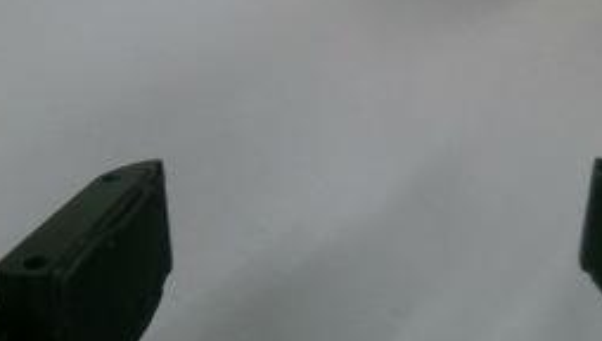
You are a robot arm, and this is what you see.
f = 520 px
Find the distance between the spot at (257, 332) and the camera. Measure in inches. -> 5.1 inches
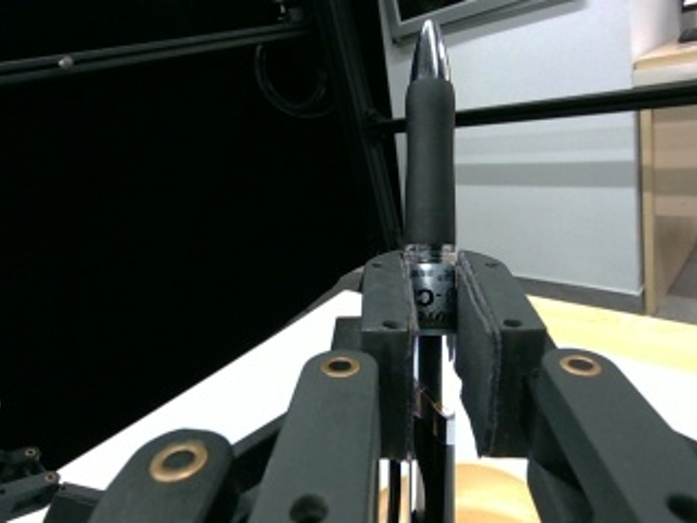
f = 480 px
Find the distance between the spot at (144, 395) and the camera. Measure in inches. -> 48.5 inches
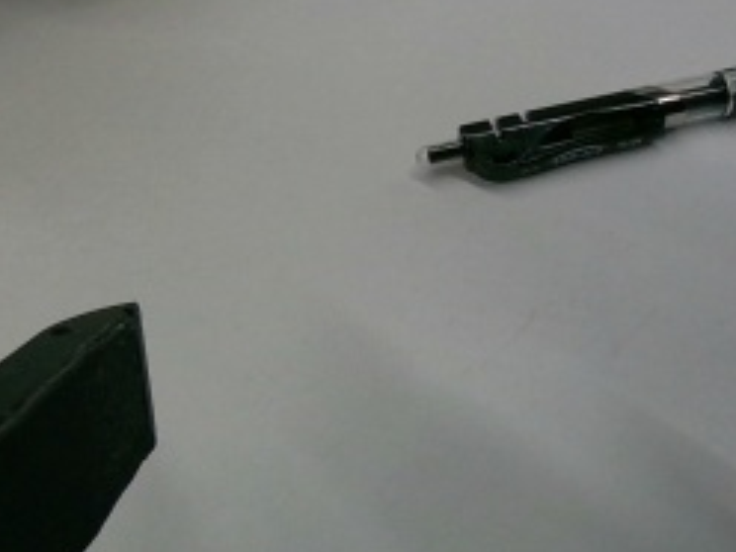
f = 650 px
Find the distance between the spot at (244, 464) and the camera. Measure in inches. -> 5.1 inches
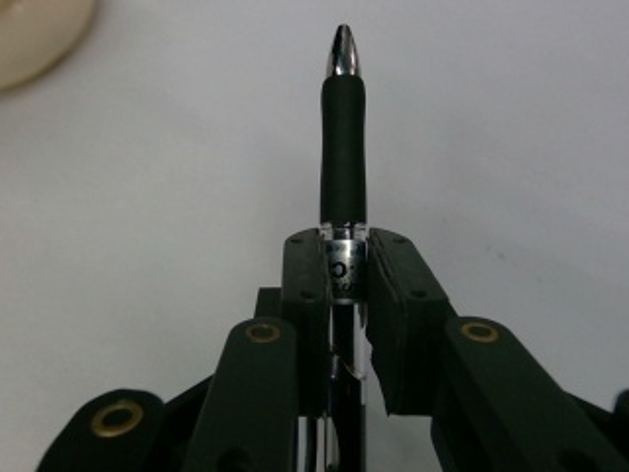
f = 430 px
Find the distance between the spot at (622, 205) and the camera. Measure in inches. -> 6.1 inches
